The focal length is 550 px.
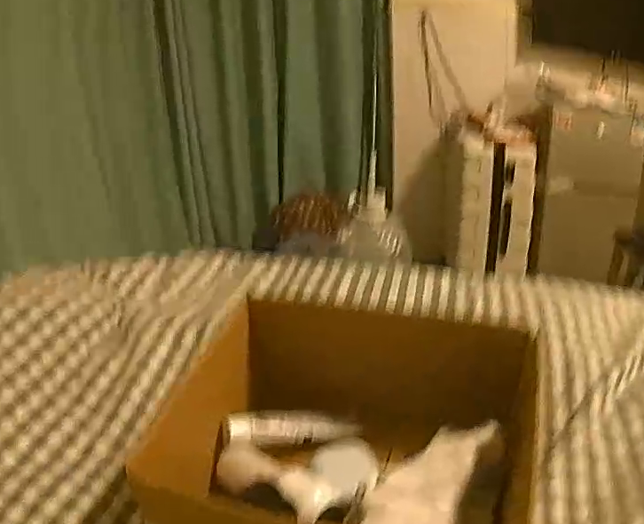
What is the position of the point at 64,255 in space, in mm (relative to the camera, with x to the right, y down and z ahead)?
(-698, -43, 1387)

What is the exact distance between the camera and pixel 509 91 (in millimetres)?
2096

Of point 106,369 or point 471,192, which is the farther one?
point 471,192

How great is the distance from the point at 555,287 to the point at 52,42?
138.8cm

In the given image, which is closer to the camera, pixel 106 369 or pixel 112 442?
pixel 112 442

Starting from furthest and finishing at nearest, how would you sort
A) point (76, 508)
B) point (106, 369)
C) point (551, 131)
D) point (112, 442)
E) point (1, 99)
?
point (551, 131)
point (1, 99)
point (106, 369)
point (112, 442)
point (76, 508)

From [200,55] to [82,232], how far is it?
1093mm

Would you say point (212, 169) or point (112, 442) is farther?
point (212, 169)

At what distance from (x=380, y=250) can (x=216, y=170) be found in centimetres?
98.9

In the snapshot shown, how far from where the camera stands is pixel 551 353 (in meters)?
0.469

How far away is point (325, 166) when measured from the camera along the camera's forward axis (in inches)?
97.10

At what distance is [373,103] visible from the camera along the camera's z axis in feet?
7.522

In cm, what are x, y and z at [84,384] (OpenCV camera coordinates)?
(-20.7, 10.0, 43.7)

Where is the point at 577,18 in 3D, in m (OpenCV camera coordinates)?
(1.040, -1.063, 1.943)

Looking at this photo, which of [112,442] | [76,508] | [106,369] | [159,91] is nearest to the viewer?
[76,508]

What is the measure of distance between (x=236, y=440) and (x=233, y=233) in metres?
2.190

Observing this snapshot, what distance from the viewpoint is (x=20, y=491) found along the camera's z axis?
1.025ft

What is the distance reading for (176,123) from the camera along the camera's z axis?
225.1 cm

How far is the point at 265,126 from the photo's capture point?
2.349m

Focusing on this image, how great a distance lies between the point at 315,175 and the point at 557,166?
108.1 cm

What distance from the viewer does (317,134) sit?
2.414 metres

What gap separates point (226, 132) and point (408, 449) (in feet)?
6.952

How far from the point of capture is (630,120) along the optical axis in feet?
5.790
